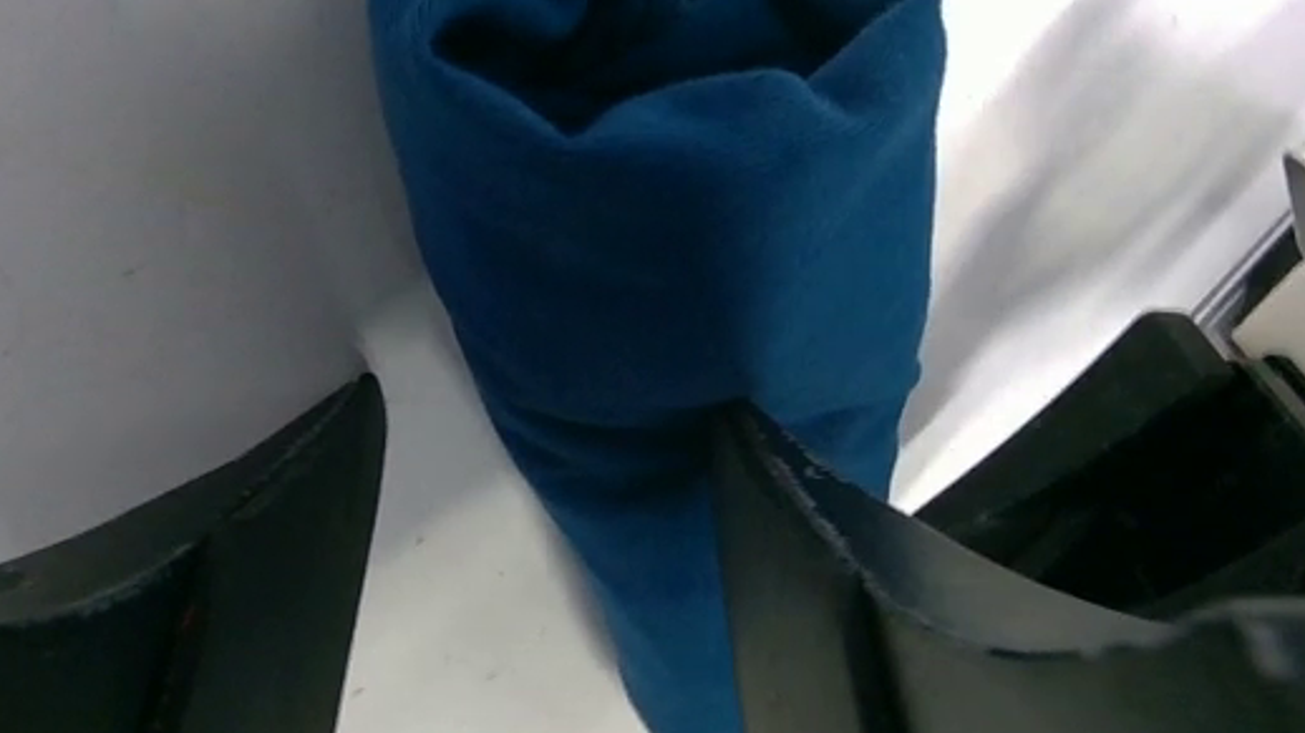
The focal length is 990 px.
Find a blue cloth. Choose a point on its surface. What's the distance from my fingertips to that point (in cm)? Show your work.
Where the fingertips would meet: at (543, 411), depth ≈ 14.9 cm
Blue cloth: at (668, 167), depth ≈ 10.9 cm
Forward = object depth - fingertip depth = 10.9 - 14.9 = -4.0 cm
Right of the fingertips ≈ 1.5 cm
Down from the fingertips ≈ -3.2 cm
Total distance = √(forward² + right² + down²) = √((-4.0)² + 1.5² + (-3.2)²) = 5.3 cm
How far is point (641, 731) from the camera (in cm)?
27.8
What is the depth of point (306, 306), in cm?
13.7
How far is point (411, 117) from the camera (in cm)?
11.1
